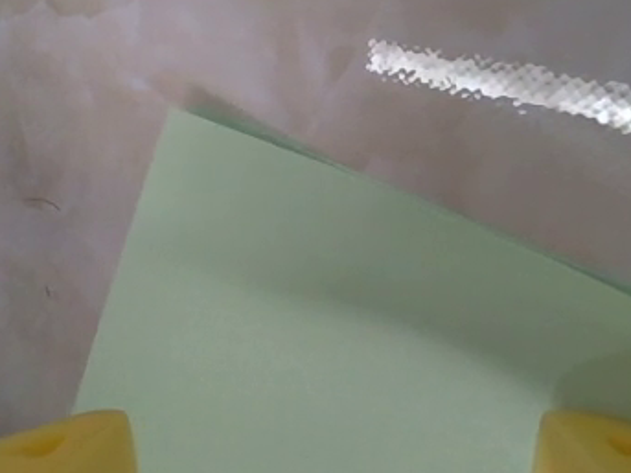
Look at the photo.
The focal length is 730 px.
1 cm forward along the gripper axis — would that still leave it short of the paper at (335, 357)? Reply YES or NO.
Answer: YES
